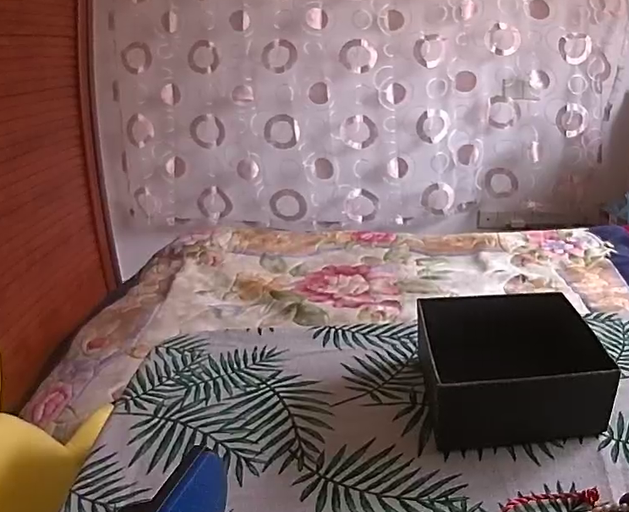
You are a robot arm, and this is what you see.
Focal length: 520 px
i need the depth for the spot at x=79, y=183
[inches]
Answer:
About 49.0 in from the camera.
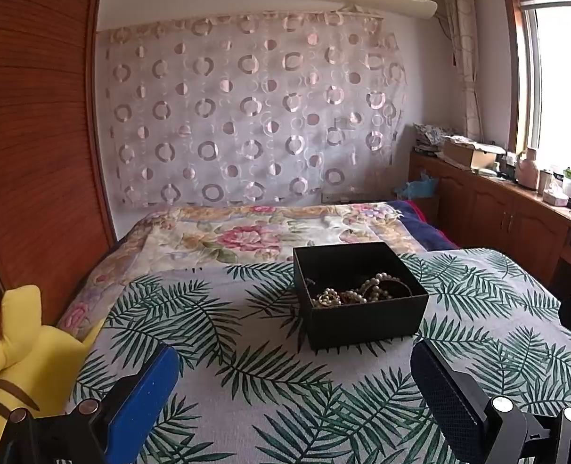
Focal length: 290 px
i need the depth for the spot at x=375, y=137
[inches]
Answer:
About 82.8 in from the camera.
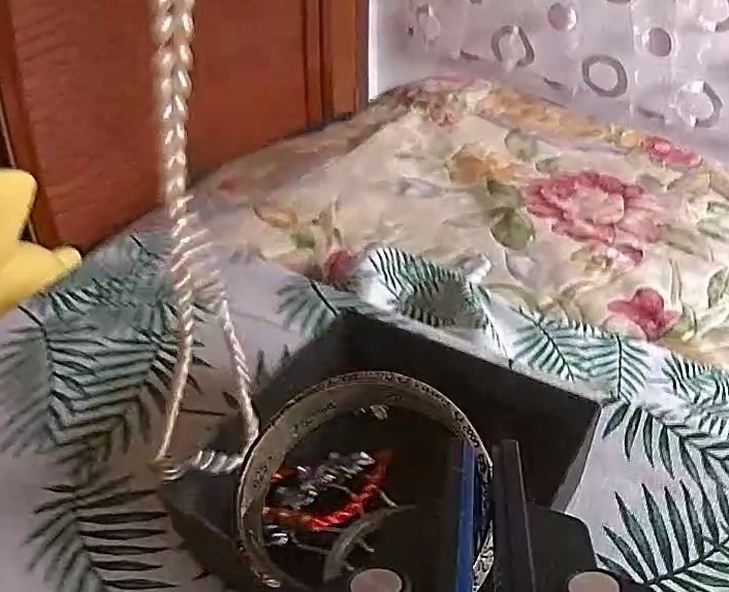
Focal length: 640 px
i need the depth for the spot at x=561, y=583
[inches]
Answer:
About 3.0 in from the camera.
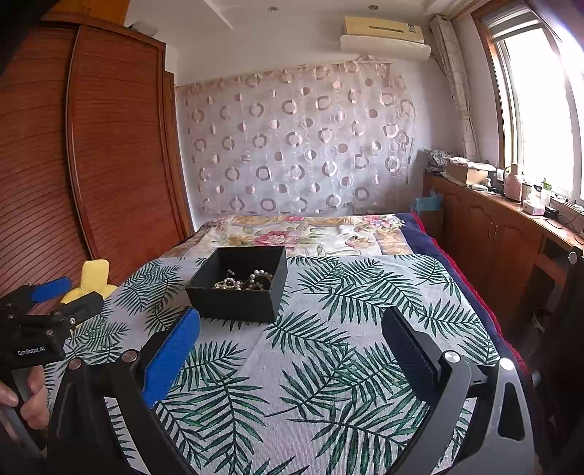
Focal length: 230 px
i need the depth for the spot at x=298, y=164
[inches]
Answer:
About 80.3 in from the camera.
